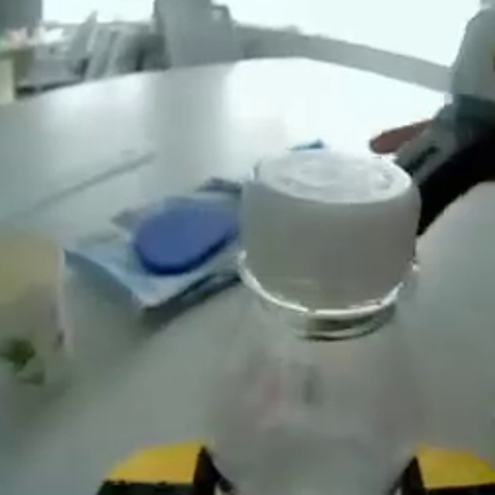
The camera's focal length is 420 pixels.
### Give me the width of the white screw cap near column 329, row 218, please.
3.0 cm

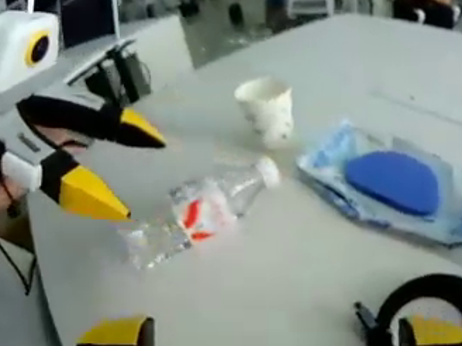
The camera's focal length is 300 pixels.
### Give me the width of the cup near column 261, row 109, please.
5.4 cm

